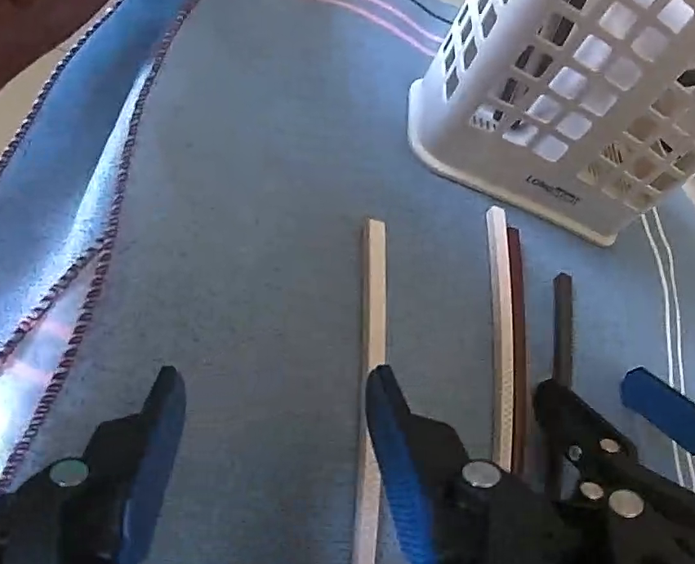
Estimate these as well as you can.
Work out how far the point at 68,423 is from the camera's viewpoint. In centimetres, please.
11.3 centimetres

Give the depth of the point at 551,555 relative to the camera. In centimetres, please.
7.0 centimetres

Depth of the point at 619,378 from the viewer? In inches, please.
8.3 inches

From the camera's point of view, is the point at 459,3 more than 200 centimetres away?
No

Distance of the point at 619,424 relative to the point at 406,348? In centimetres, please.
11.6 centimetres

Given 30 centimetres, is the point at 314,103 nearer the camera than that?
Yes

